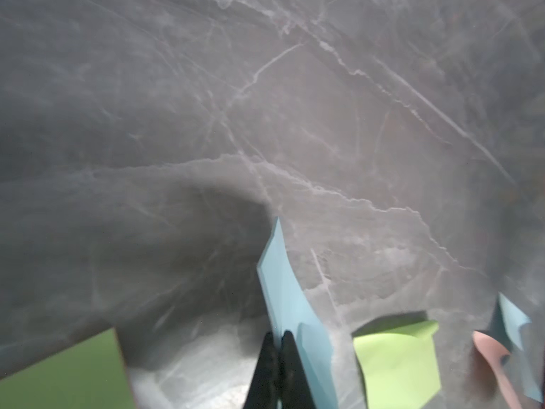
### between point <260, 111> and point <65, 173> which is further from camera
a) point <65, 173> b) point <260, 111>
b

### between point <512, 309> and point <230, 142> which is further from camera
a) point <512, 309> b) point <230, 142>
a

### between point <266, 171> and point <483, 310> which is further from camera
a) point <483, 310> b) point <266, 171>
a

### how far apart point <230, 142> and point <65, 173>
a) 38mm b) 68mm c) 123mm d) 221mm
b

